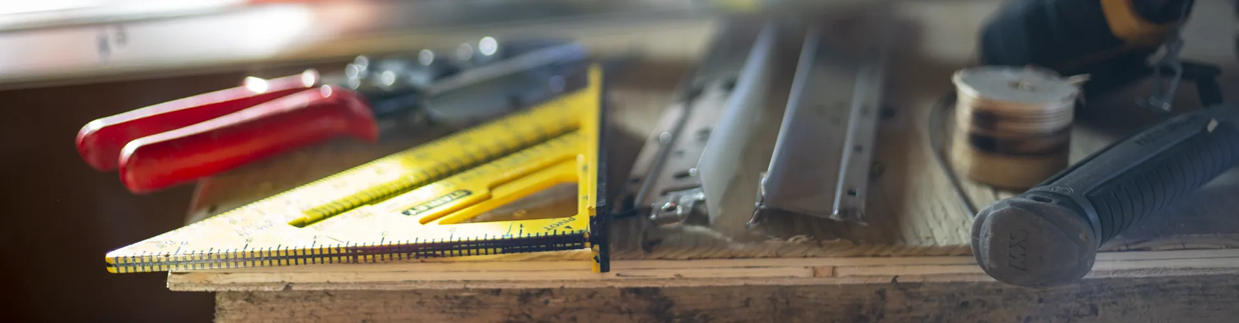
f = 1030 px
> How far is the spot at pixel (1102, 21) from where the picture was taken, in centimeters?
Roughly 45.3 cm
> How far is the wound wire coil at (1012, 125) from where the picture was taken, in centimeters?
Roughly 41.4 cm
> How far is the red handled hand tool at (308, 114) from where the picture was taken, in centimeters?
Roughly 47.4 cm
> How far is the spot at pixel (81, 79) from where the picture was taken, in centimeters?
Roughly 58.4 cm
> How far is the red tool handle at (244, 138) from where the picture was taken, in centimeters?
Roughly 45.2 cm
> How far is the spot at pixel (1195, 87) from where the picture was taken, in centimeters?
Roughly 47.3 cm
